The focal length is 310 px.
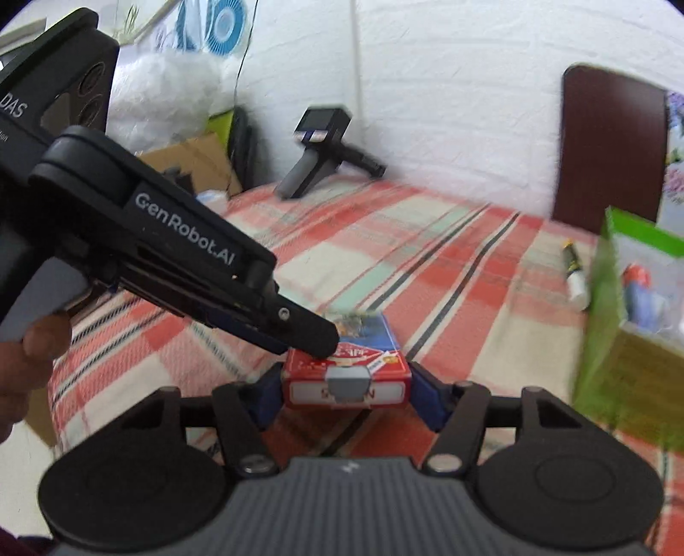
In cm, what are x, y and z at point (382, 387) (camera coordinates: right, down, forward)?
(1.5, 3.5, 12.2)

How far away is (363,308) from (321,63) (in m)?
0.554

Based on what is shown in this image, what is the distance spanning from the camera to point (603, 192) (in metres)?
0.318

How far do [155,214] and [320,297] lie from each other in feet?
0.649

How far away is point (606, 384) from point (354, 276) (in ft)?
0.716

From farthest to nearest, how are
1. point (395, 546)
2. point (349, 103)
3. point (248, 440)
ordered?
point (349, 103)
point (248, 440)
point (395, 546)

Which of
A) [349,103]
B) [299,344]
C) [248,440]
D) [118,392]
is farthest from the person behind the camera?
[349,103]

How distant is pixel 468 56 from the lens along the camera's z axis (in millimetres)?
359

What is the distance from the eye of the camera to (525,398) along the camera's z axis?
0.264ft

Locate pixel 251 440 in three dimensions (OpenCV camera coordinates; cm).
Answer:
(-2.1, 3.2, 6.5)

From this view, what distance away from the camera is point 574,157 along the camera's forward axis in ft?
1.080

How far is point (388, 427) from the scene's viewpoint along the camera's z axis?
0.161 meters

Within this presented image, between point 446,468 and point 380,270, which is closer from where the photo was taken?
point 446,468

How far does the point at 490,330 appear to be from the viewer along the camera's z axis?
0.213m

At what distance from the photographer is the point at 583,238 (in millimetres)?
339

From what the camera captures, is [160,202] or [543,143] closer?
[160,202]

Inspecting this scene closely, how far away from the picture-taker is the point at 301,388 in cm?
11.9

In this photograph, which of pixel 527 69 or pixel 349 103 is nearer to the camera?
pixel 527 69

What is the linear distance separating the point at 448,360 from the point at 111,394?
23.9cm

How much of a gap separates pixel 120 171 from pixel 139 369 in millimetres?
193

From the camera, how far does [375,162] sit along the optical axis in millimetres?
509

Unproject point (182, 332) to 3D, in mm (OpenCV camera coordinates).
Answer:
(-132, 28, 235)

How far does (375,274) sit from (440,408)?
0.193 metres
